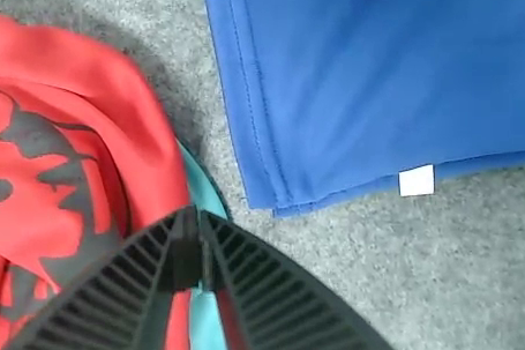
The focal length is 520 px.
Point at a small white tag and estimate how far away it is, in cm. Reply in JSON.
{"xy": [414, 181], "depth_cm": 23.4}
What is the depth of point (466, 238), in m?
0.23
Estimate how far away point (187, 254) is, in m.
0.12
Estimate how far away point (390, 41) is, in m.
0.23
